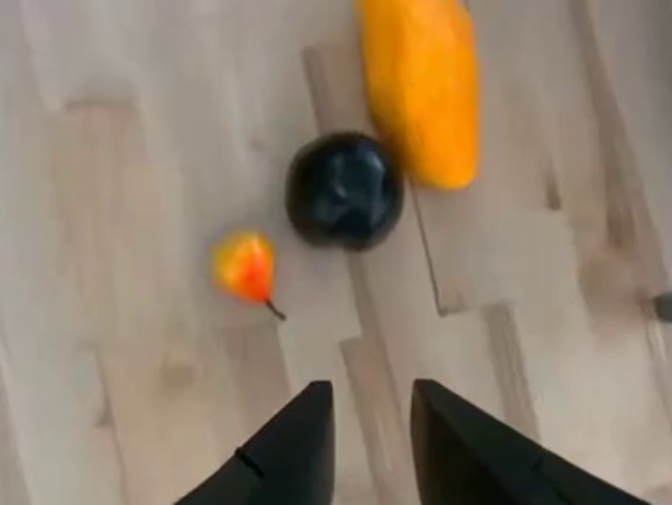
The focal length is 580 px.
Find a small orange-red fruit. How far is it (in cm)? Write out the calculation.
Location: (243, 266)
Edges: (216, 282), (275, 273)
Apparent size = sqrt((275 - 216)**2 + (282 - 273)**2) = 60 px
True size ~ 2.8 cm
Depth = focal length * true size / apparent size = 580 * 2.8 / 60 = 27.1 cm
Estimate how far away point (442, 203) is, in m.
0.314
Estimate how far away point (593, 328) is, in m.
0.329
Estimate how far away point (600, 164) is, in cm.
33.2
